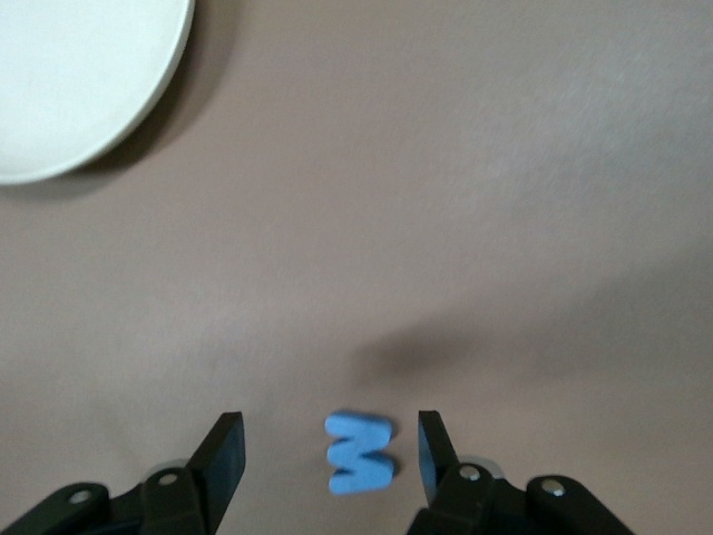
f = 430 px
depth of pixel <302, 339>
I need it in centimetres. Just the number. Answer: 22.1
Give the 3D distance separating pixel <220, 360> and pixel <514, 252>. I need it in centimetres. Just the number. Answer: 15.9
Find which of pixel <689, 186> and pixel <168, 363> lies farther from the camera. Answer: pixel <168, 363>
